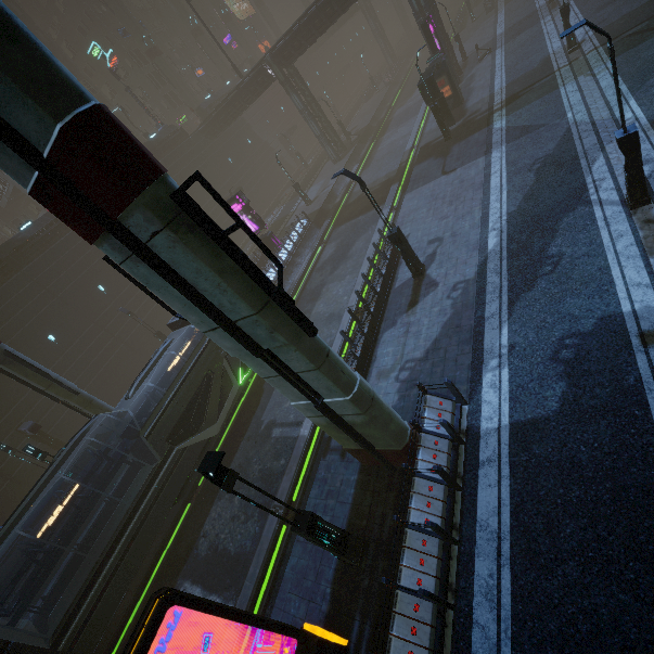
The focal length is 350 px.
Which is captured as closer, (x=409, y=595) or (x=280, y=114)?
(x=409, y=595)

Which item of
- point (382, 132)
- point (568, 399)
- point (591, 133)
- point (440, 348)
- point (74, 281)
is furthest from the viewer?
point (382, 132)

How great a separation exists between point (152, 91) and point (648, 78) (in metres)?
57.6

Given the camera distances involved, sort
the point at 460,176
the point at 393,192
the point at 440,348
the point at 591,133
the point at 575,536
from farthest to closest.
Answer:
the point at 393,192 > the point at 460,176 > the point at 591,133 > the point at 440,348 > the point at 575,536

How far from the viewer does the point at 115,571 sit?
12.7 m

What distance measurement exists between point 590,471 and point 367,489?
5.56 m

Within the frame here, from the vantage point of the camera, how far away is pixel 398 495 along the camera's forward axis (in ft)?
31.2

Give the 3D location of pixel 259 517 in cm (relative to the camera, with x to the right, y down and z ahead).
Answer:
(-261, 744, 1351)

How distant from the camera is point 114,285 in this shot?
1240 inches

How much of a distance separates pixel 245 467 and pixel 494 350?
39.0 ft

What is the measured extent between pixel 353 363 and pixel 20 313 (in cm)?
2699

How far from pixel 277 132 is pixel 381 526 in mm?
56771

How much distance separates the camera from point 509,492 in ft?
26.0

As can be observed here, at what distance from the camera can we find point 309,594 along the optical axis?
920cm

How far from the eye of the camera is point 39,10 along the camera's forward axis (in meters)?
48.2

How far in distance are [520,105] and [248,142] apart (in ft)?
123

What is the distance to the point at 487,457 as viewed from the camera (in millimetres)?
8725

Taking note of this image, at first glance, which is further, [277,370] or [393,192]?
[393,192]

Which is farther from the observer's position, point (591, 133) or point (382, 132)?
point (382, 132)

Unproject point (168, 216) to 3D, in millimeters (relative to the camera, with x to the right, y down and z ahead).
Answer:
(-2388, -1670, 5266)

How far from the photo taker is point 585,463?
7410 millimetres

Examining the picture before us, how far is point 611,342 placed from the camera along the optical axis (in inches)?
343

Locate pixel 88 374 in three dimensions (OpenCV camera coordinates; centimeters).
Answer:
(-1943, 389, 2842)
